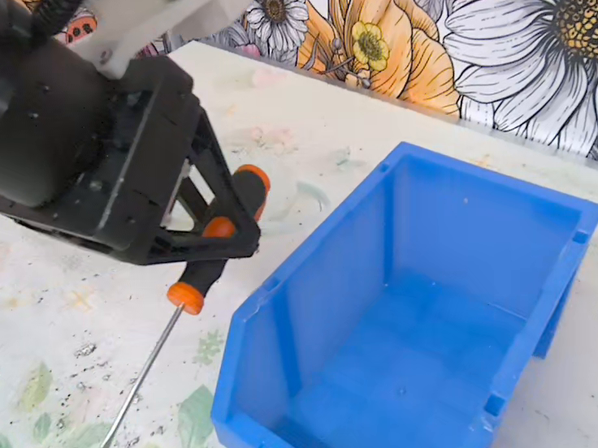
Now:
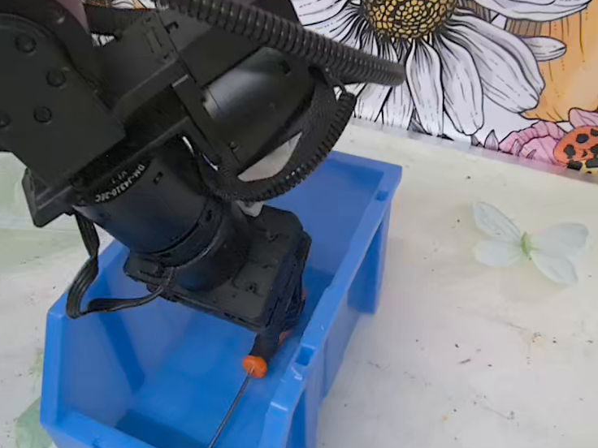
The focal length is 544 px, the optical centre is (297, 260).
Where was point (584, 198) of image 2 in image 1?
out of view
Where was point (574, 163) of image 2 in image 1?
out of view
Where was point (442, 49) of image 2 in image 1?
out of view
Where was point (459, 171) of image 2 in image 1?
out of view
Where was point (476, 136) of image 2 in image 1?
out of view
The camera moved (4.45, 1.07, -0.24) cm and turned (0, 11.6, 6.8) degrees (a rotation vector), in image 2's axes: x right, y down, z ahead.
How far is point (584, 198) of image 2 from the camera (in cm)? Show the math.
Same point in image 1: out of view, so can't triangulate
Depth ≈ 53.8 cm
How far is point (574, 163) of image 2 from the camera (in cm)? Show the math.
Same point in image 1: out of view, so can't triangulate
Depth ≈ 59.3 cm
